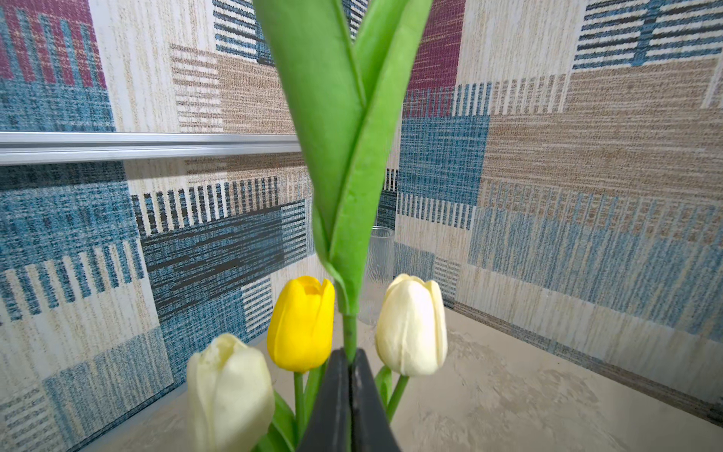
Input: In this picture, how far from the camera is the yellow tulip near (302, 317)?
Output: 4.9 in
Input: What's the grasp width for the yellow tulip near (302, 317)?
Output: 1.2 in
